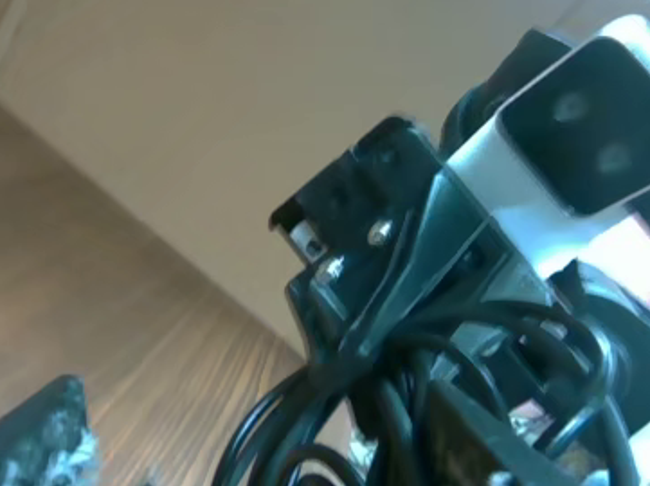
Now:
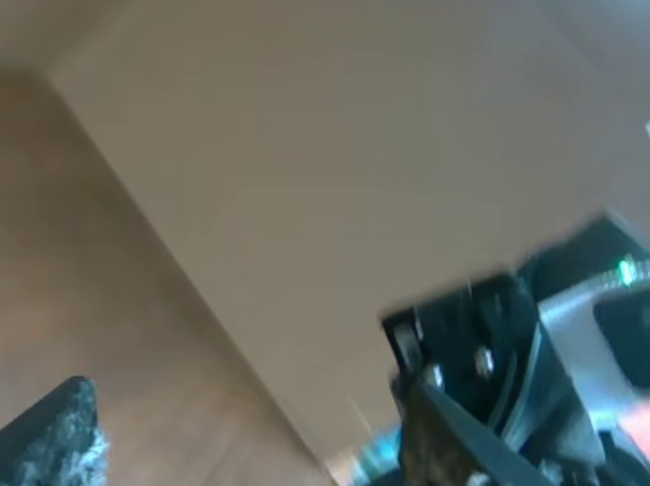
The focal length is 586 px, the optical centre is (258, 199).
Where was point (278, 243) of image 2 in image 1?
[247, 184]
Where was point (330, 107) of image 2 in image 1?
[261, 27]
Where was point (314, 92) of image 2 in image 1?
[241, 16]
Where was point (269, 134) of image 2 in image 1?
[207, 73]
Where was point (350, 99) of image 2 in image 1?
[279, 13]
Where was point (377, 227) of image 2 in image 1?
[342, 140]
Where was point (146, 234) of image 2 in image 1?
[113, 210]
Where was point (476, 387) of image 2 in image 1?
[370, 267]
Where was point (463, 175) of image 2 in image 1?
[416, 60]
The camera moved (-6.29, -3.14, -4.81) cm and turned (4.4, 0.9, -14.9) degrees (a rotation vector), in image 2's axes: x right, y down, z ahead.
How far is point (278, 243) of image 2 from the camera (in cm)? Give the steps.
Same point in image 1: (247, 184)
Lens distortion: small
With the camera's turn undone = (247, 184) rotated by (-4.4, -0.9, 14.9) degrees = (236, 225)
Disparity in x = 236 - 278 = -42 px
Pixels from centre = 236 - 258 = -22 px
Depth = (focal length * move right - pixels from centre * move ahead) / disparity = (586 * (-6.29) - (-22) * (-4.81)) / (-42) = (-3685.94 - 105.82) / (-42) = -3791.76 / (-42) = 90.3 cm
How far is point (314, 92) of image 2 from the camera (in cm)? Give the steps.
Same point in image 1: (241, 16)
Lens distortion: small
With the camera's turn undone = (241, 16) rotated by (-4.4, -0.9, 14.9) degrees = (273, 64)
Disparity in x = 273 - 314 = -41 px
Pixels from centre = 273 - 258 = 15 px
Depth = (focal length * move right - pixels from centre * move ahead) / disparity = (586 * (-6.29) - 15 * (-4.81)) / (-41) = (-3685.94 - (-72.15)) / (-41) = -3613.79 / (-41) = 88.1 cm
